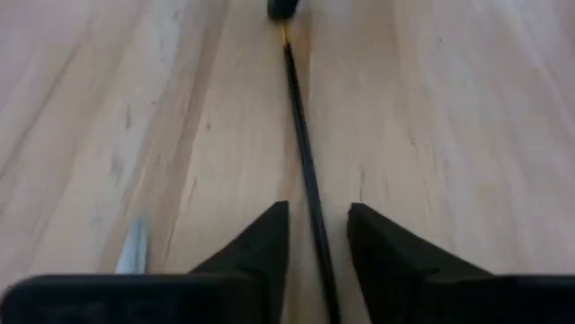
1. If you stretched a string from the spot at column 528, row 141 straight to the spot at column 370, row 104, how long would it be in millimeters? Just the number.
70
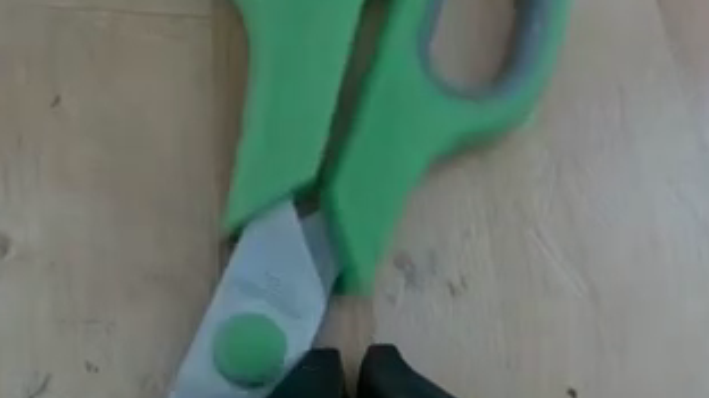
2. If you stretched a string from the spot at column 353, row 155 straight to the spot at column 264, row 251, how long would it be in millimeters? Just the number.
20
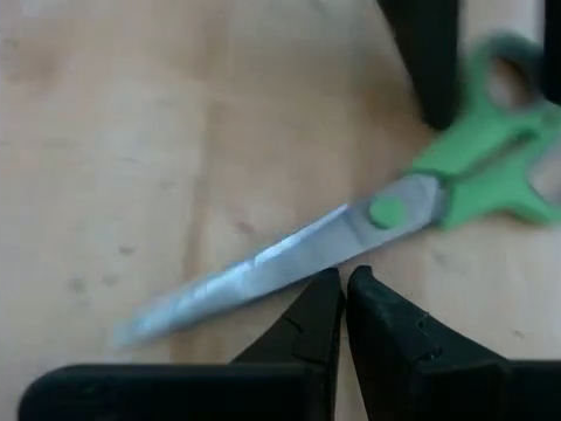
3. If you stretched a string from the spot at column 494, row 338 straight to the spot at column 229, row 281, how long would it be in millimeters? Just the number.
78
